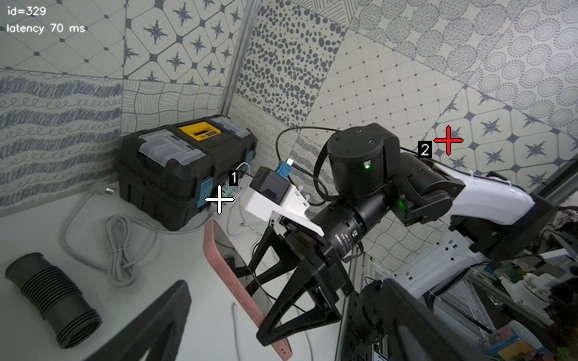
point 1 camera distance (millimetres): 612
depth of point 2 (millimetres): 604
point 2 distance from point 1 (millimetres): 703
